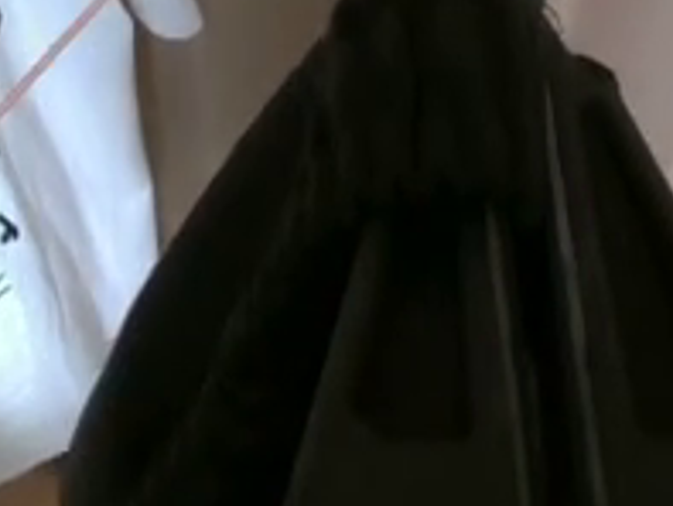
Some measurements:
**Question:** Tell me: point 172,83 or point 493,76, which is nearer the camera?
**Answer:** The nearer to the camera, of point 172,83 and point 493,76, is point 493,76.

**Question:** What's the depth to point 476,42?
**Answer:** From the viewpoint of this photo, point 476,42 is 108 millimeters away.

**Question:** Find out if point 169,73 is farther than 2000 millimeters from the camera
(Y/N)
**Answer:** N.

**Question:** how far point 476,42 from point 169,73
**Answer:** The vector from point 476,42 to point 169,73 has a length of 821 millimeters.

